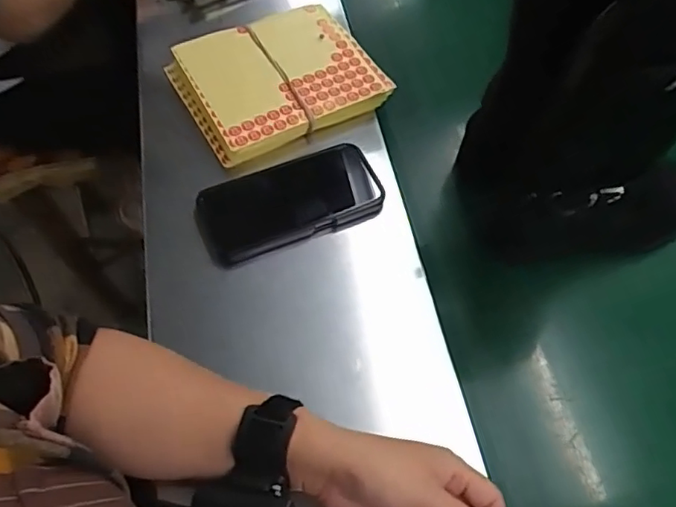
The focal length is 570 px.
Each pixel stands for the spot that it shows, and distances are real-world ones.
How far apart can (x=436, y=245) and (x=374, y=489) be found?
0.45m

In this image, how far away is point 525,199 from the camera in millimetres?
484

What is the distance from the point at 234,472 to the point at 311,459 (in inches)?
2.21

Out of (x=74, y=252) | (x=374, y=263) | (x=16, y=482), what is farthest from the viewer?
(x=74, y=252)

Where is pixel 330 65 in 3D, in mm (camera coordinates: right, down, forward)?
(-7, -198, 607)

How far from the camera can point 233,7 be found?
0.71 metres

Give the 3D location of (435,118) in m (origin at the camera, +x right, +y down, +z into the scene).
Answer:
(0.199, -0.274, 1.167)

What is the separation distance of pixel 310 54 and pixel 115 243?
61.2cm

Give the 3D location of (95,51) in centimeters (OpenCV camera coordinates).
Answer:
(-30.9, -25.7, 73.3)

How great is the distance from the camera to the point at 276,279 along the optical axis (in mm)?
510

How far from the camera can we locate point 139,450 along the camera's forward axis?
38.7cm

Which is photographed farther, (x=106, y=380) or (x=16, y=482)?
(x=106, y=380)

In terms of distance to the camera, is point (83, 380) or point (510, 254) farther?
point (510, 254)

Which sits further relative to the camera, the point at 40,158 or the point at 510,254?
the point at 40,158

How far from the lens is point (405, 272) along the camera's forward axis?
0.81 m

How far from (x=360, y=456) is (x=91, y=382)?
192 mm

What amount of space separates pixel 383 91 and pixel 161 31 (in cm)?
29.5

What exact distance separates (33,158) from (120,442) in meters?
0.63

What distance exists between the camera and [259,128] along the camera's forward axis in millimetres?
561

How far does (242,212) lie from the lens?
1.730ft

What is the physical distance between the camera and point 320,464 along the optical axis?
1.202ft

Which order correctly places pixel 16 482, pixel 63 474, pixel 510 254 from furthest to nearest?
pixel 510 254, pixel 63 474, pixel 16 482

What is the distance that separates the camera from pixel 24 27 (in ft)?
2.01
